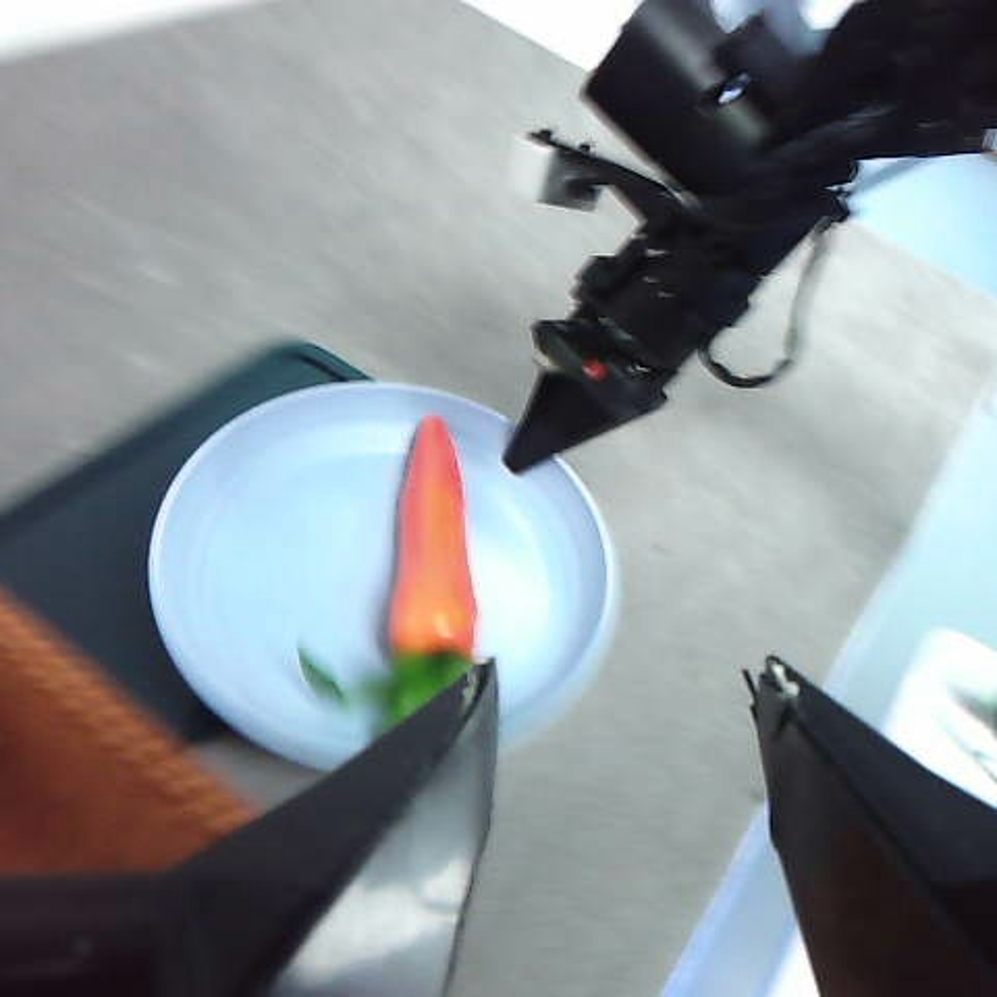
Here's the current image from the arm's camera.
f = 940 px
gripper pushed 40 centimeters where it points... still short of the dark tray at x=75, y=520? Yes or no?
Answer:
no
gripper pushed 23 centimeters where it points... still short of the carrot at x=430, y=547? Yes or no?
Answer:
yes
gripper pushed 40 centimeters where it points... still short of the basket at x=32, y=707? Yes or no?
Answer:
no
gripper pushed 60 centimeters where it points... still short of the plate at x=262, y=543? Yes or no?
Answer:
no
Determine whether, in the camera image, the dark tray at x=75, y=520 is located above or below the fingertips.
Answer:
above
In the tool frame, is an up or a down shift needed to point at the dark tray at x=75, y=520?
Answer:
down
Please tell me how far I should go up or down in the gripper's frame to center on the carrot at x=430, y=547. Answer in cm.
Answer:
12.7 centimeters down
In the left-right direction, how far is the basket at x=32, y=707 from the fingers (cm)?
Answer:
23.4 centimeters to the left
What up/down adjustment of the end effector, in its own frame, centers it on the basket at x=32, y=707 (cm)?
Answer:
13.5 centimeters down
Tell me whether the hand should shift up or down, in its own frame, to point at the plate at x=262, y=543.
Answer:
down
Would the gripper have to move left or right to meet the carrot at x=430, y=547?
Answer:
left
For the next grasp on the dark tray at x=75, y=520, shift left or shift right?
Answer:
left
